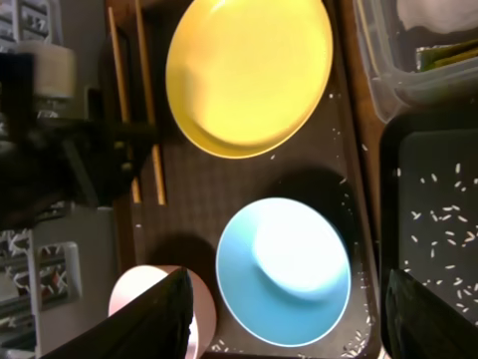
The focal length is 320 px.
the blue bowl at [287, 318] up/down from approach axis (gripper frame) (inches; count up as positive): -6.2
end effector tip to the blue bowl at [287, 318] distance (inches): 8.2
